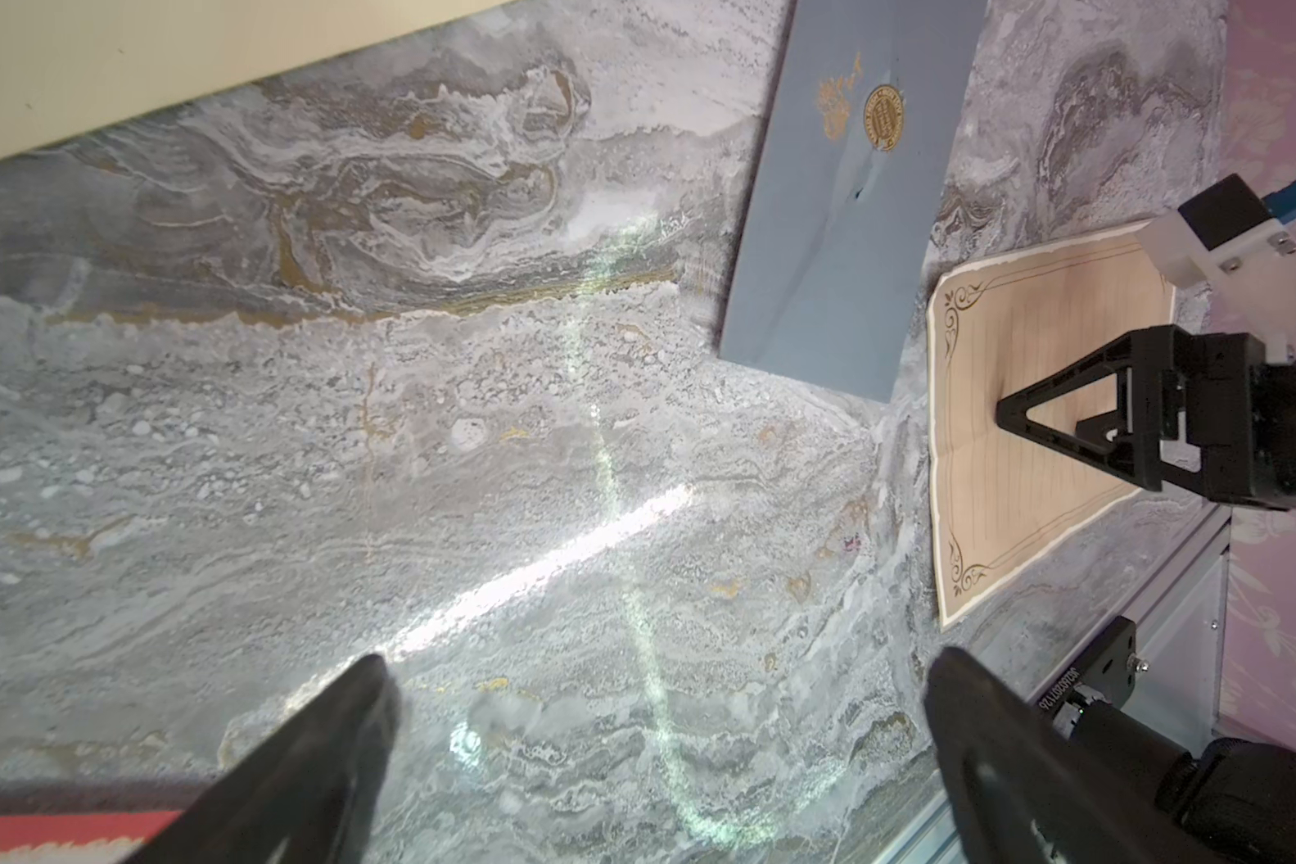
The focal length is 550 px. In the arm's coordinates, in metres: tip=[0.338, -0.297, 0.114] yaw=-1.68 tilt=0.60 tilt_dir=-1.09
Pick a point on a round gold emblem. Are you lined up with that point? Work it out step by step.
Round gold emblem: at (885, 104)
Going straight down, the gripper lands at: (512, 488)
Gap right in the image ≈ 0.167 m
Gap up in the image ≈ 0.132 m
Image right, in the arm's axes = (cos(yaw), sin(yaw)) = (cos(-1.68), sin(-1.68)) = (-0.109, -0.994)
Image up, in the arm's axes = (-sin(yaw), cos(yaw)) = (0.994, -0.109)
Move = gap right × image right + gap up × image up = 0.167 × (-0.109, -0.994) + 0.132 × (0.994, -0.109) = (0.113, -0.180) m
Target = tip + move = (0.338, -0.297) + (0.113, -0.180) = (0.451, -0.477) m
Distance to move = √(0.113² + (-0.180)²) = 0.213 m
Lined up (within 0.02 m)? 0.213 ≥ 0.02, so no
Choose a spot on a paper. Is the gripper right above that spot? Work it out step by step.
Paper: at (1027, 309)
Going straight down, the gripper lands at: (512, 488)
Gap right in the image ≈ 0.296 m
Gap up in the image ≈ 0.045 m
Image right, in the arm's axes = (cos(yaw), sin(yaw)) = (cos(-1.68), sin(-1.68)) = (-0.109, -0.994)
Image up, in the arm's axes = (-sin(yaw), cos(yaw)) = (0.994, -0.109)
Move = gap right × image right + gap up × image up = 0.296 × (-0.109, -0.994) + 0.045 × (0.994, -0.109) = (0.012, -0.299) m
Target = tip + move = (0.338, -0.297) + (0.012, -0.299) = (0.350, -0.596) m
Distance to move = √(0.012² + (-0.299)²) = 0.299 m
Lined up (within 0.02 m)? 0.299 ≥ 0.02, so no
